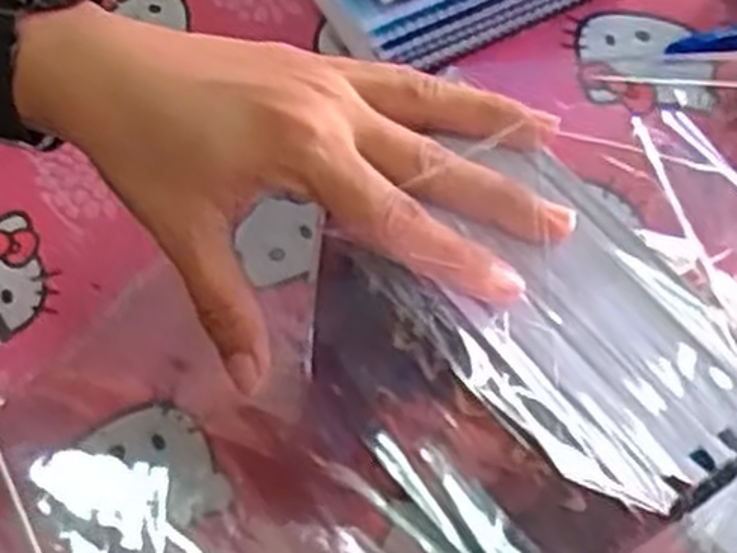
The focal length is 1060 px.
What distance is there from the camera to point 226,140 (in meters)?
0.316

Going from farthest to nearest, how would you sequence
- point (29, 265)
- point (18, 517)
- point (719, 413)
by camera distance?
point (29, 265) → point (18, 517) → point (719, 413)

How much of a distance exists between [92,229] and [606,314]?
0.310m

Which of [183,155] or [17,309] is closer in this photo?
[183,155]

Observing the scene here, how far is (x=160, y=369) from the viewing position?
20.35 inches

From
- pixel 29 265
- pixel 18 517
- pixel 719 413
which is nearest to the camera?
pixel 719 413

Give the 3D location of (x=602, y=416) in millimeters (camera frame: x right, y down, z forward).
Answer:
(68, 41, 314)

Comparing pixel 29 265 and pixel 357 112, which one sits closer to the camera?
pixel 357 112

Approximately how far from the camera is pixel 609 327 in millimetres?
325

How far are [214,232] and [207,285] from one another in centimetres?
1.6

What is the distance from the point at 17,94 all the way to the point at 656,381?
21.2 centimetres

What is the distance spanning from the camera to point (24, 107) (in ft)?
1.064

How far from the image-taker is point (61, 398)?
19.99 inches

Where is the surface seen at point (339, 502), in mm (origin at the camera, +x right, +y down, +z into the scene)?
(-13, 106, 494)

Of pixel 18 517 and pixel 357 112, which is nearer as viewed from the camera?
pixel 357 112

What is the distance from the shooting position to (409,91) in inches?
13.37

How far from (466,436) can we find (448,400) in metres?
0.018

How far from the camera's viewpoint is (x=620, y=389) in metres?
0.317

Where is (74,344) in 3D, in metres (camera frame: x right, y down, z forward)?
(-0.146, 0.034, 0.519)

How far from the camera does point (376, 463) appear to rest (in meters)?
0.500

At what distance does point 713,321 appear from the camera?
0.328 meters

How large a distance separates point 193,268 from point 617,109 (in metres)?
0.360

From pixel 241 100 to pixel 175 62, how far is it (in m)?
0.025
